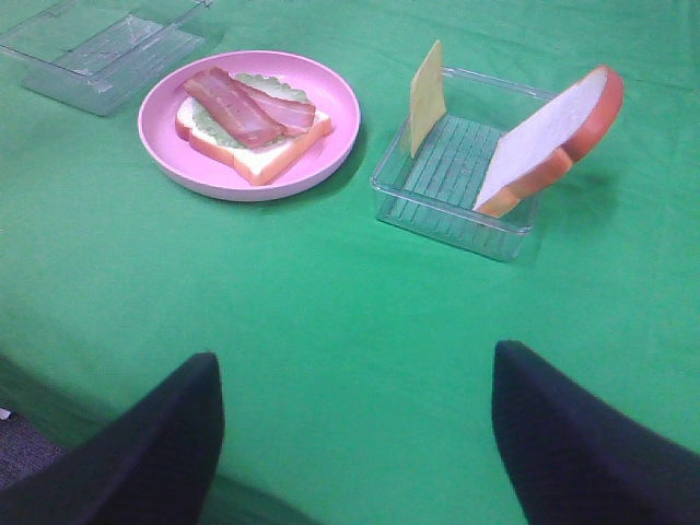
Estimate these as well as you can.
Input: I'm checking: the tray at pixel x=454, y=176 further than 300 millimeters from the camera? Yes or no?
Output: Yes
